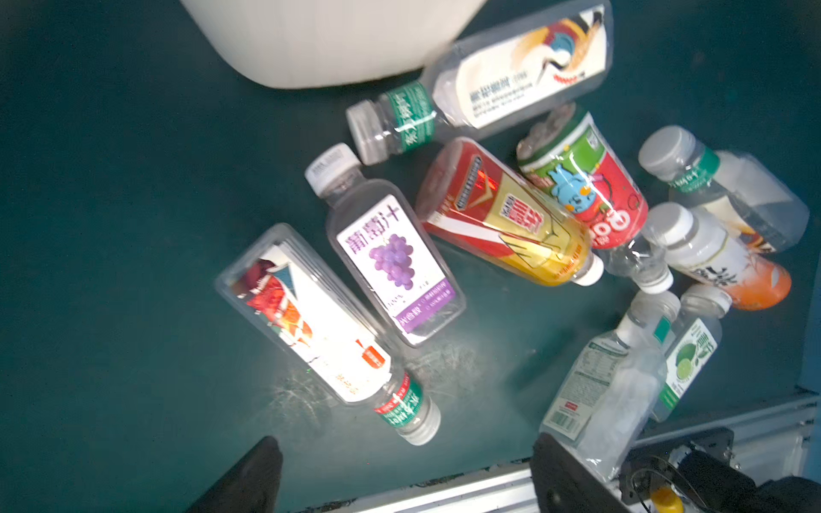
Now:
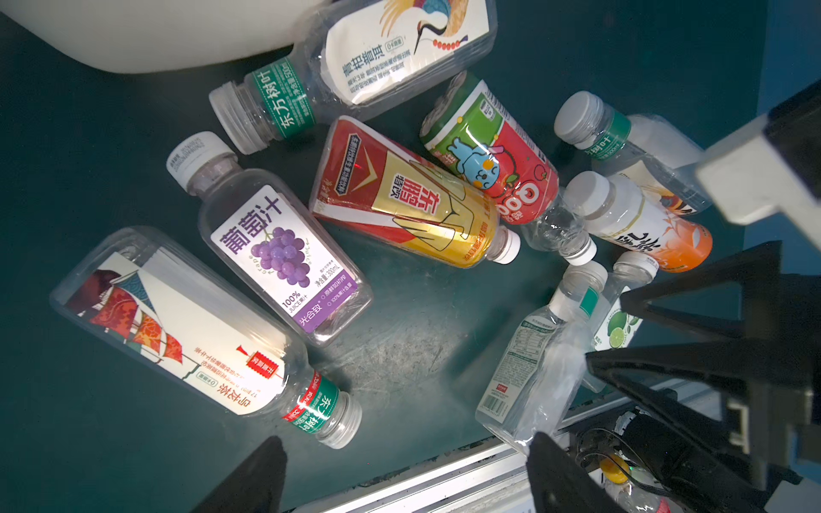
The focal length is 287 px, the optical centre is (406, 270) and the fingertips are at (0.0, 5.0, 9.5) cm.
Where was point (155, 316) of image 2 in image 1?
[296, 304]
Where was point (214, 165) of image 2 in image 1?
[346, 173]
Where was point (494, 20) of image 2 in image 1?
[610, 59]
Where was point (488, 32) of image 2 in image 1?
[603, 69]
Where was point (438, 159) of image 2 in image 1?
[533, 181]
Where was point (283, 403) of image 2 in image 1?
[381, 395]
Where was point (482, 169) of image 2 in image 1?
[578, 194]
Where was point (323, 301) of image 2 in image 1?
[422, 305]
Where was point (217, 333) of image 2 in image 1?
[342, 325]
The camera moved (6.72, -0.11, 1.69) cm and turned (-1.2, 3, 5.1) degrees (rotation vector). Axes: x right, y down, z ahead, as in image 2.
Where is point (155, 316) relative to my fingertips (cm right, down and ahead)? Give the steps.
In image 1: (296, 304)
Lens distortion: small
With the camera's turn undone = (296, 304) rotated by (1.2, -3, -5.1) degrees = (282, 309)
Shift in x = 282 - 155 = 127 px
Pixels from centre = 282 - 406 = -124 px
Depth = (focal length * move right - pixels from centre * move ahead) / shift = (287 * 6.72 - (-124) * 1.69) / 127 = (1928.64 - (-209.56)) / 127 = 2138.2 / 127 = 16.8 cm
Right of the camera ≈ -14.7 cm
Down from the camera ≈ 2.5 cm
Offset = (right, down, depth) - fingertips = (-14.7, 2.5, 16.8) - (0.0, 5.0, 9.5) = (-14.7, -2.5, 7.3) cm
Between the fingers? no
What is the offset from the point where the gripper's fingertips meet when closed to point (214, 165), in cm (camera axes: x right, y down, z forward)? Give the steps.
In image 1: (346, 173)
Lens distortion: small
With the camera's turn undone = (346, 173) rotated by (1.2, -3, -5.1) degrees = (321, 171)
Shift in x = 321 - 214 = 107 px
Pixels from centre = 321 - 406 = -85 px
Depth = (focal length * move right - pixels from centre * move ahead) / shift = (287 * 6.72 - (-85) * 1.69) / 107 = (1928.64 - (-143.65)) / 107 = 2072.29 / 107 = 19.4 cm
Right of the camera ≈ -13.0 cm
Down from the camera ≈ -6.6 cm
Offset = (right, down, depth) - fingertips = (-13.0, -6.6, 19.4) - (0.0, 5.0, 9.5) = (-13.0, -11.6, 9.9) cm
Between the fingers? no
